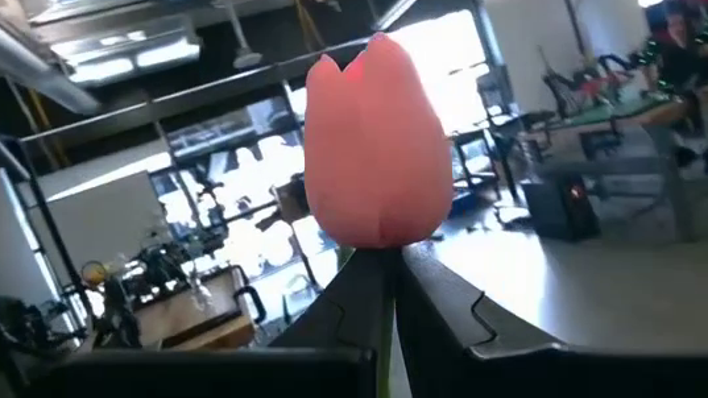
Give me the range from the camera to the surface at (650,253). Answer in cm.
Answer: Roughly 256.2 cm from the viewpoint.
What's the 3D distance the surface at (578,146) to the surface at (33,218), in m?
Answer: Best guess: 4.999 m.
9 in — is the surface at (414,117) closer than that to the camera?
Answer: Yes.
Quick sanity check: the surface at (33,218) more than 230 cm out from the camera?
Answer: Yes.
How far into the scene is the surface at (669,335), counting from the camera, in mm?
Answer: Around 1870 mm.
